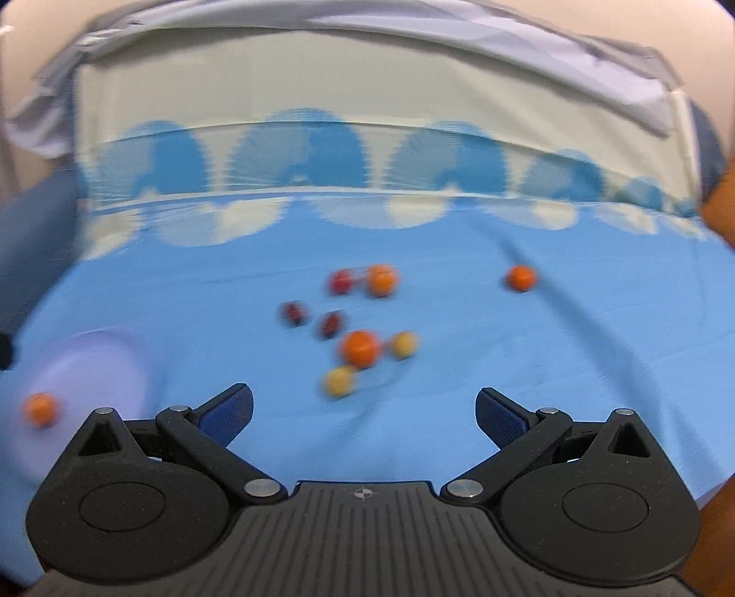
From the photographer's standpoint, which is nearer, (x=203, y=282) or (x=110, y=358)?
(x=110, y=358)

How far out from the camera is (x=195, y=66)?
456 mm

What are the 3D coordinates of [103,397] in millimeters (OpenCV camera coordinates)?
(-259, 88, 257)

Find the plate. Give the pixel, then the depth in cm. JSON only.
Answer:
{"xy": [92, 362], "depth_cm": 28.6}

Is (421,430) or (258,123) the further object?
(258,123)

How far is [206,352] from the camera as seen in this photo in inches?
12.79

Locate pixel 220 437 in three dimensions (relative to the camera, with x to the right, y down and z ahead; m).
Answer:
(-0.048, 0.042, 0.099)

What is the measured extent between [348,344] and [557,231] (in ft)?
1.564

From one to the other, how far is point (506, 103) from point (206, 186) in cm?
61.5

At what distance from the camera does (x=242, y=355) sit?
324mm

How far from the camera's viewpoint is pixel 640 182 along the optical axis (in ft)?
2.138

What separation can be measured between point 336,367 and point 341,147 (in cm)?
45.2

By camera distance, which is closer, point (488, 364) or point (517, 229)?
point (488, 364)

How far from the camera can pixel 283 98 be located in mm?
520

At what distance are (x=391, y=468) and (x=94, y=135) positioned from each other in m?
0.769

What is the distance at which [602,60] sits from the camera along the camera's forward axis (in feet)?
1.687

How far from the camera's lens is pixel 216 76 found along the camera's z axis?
1.558 feet

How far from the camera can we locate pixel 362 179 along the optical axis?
0.616 metres
